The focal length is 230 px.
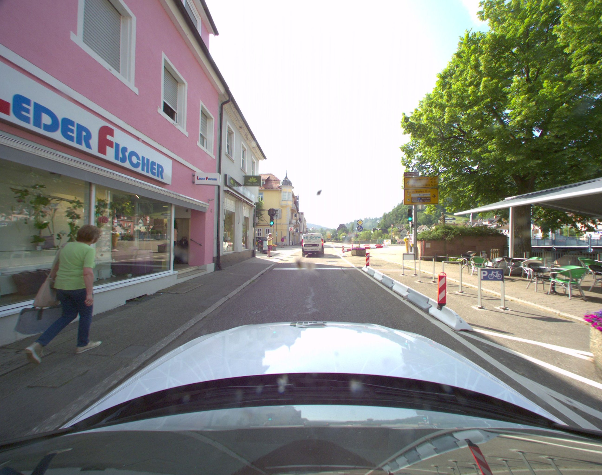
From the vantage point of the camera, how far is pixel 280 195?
41775 mm

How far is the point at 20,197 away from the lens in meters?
3.89

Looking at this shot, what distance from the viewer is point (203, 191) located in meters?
8.53

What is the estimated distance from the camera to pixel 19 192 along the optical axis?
11.3 ft

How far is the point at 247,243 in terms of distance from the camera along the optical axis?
1546 centimetres

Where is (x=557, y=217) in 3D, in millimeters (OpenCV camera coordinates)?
(13875, -1014, 12388)

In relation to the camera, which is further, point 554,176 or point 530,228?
point 530,228

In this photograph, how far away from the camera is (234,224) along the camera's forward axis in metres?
12.6

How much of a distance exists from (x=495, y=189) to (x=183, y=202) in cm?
1574

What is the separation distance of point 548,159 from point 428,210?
8961 millimetres

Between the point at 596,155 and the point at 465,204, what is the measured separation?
23.8 ft

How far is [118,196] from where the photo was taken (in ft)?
20.3

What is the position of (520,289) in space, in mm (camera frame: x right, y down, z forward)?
(6392, 1557, 6692)

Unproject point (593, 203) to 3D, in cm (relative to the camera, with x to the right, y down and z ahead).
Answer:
(1077, -121, 843)

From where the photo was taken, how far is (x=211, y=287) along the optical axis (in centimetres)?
653

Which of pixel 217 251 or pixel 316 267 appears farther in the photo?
pixel 316 267

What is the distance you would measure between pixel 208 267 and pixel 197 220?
187cm

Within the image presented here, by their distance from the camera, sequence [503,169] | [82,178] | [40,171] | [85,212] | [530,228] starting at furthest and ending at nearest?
[530,228], [503,169], [85,212], [82,178], [40,171]

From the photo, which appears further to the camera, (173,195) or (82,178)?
(173,195)

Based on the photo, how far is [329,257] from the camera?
16.9 m

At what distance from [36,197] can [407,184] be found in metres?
16.8

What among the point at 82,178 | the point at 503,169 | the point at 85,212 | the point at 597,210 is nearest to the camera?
the point at 82,178

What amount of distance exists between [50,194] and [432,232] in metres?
17.9
